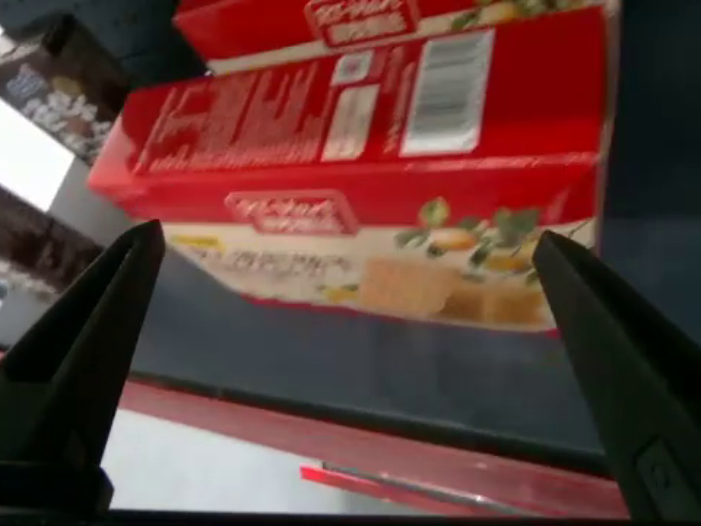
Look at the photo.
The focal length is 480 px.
**Question:** How much distance separates the camera from the surface at (657, 189)? Give it in inches. Use a full sentence.
**Answer:** The surface at (657, 189) lies at roughly 10.5 in from the camera.

**Question:** How much distance separates the camera from the surface at (656, 477)? Give it in inches. Use a full sentence.
**Answer:** The surface at (656, 477) lies at roughly 3.4 in from the camera.

**Question:** How much distance separates the camera from the surface at (348, 341)? Give it in inches. Use a full sentence.
**Answer:** The surface at (348, 341) lies at roughly 11.4 in from the camera.

**Question:** How much distance separates the camera from the surface at (628, 48)? Give it in inches. Use a full sentence.
**Answer:** The surface at (628, 48) lies at roughly 12.1 in from the camera.

**Question:** How much distance separates the camera from the surface at (256, 138)? Give it in inches. Use a full sentence.
**Answer:** The surface at (256, 138) lies at roughly 6.9 in from the camera.

**Question:** How much distance separates the camera from the surface at (76, 72)? Give it in inches. Use a full sentence.
**Answer:** The surface at (76, 72) lies at roughly 12.9 in from the camera.

**Question:** What is the distance between the camera and the surface at (279, 460)? Give it in inches. Use a full sentence.
**Answer:** The distance between the camera and the surface at (279, 460) comes out to 48.7 in.

